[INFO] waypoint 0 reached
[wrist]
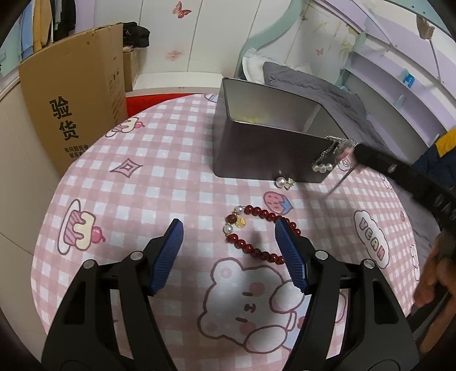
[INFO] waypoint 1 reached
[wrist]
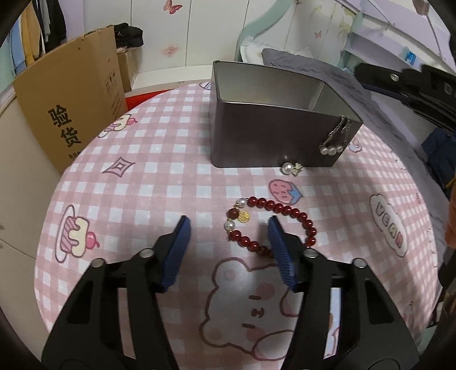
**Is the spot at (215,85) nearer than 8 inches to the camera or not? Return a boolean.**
true

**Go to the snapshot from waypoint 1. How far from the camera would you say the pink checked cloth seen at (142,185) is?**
5.4 inches from the camera.

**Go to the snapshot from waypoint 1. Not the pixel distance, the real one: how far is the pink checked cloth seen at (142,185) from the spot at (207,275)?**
About 3.5 inches apart.

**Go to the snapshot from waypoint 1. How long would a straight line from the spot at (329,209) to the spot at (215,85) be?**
They're about 5.8 inches apart.

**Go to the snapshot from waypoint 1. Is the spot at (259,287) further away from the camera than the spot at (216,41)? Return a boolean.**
false

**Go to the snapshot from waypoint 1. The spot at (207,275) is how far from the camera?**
4.1 inches, roughly.

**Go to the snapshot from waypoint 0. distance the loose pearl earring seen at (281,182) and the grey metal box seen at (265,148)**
Approximately 2.0 inches.

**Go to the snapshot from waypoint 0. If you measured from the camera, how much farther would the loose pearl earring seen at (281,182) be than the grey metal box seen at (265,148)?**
Roughly 1.2 inches.

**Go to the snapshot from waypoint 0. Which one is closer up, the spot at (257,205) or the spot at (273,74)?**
I'd say the spot at (257,205).

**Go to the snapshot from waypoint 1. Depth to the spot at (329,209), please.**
I'd say 5.7 inches.

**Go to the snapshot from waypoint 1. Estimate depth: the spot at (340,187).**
Maybe 6.5 inches.

